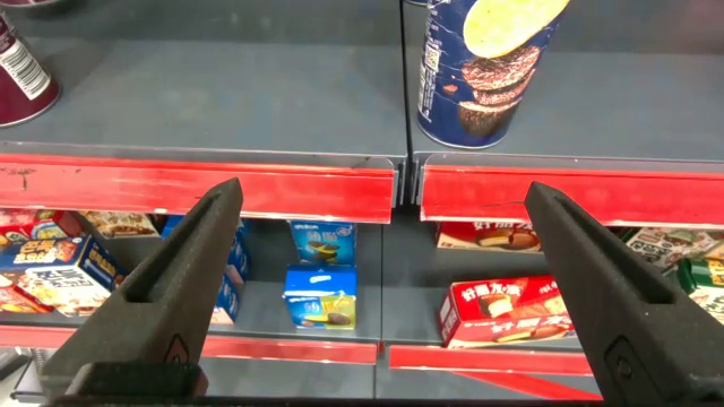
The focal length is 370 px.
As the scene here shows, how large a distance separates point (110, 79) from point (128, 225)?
1.848 feet

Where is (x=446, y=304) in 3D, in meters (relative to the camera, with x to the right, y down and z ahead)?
(0.149, 0.174, 0.646)

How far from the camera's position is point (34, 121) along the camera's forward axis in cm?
28.8

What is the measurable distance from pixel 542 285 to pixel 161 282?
2.021 feet

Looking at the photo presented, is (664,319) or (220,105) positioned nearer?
(664,319)

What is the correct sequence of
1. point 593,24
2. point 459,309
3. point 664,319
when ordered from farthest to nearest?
point 459,309, point 593,24, point 664,319

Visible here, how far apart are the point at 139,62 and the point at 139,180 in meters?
0.134

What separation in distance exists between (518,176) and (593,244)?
18.6 centimetres

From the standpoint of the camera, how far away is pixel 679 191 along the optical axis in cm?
26.8

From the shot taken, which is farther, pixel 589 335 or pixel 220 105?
pixel 220 105

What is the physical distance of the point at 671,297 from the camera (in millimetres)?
79

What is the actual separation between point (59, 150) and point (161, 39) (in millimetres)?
158

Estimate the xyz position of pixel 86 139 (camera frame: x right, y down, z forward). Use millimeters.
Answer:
(-207, -50, 276)

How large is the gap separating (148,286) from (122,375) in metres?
0.024

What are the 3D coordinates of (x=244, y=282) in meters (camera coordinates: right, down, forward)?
(-0.238, 0.157, 0.756)

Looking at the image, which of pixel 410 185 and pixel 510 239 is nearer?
pixel 410 185

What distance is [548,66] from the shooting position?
335mm

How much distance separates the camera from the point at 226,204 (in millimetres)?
109

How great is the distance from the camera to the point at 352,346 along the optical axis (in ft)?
2.295

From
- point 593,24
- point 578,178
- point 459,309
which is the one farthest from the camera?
point 459,309

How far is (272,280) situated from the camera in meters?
0.758

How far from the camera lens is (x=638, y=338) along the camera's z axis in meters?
0.075

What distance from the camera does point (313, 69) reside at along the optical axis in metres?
0.331
